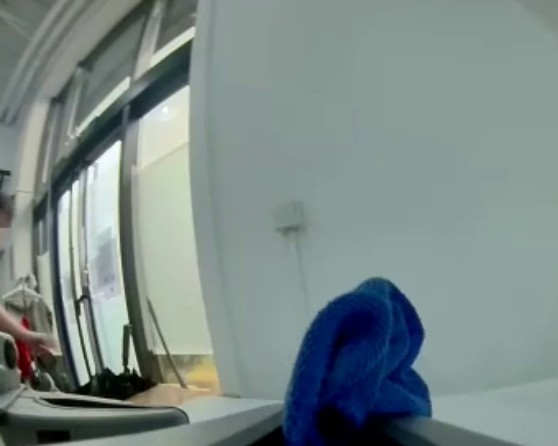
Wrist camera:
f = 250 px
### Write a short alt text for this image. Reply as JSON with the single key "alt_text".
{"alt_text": "A blue cloth held up in front of a plain white wall, with tall dark-framed windows to the left"}

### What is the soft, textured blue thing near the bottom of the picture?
A blue cloth or towel

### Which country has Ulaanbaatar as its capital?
Mongolia

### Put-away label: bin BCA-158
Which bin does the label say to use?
The label says to use bin BCA-158.

### From the camera, how far is the spot at (207, 146) (meters)?
Close to 0.951 metres.

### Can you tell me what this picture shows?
It shows a room seen from a low angle, with a bunched-up blue cloth in the foreground, a white wall behind it, and glass doors or windows on the left where part of a person is visible.

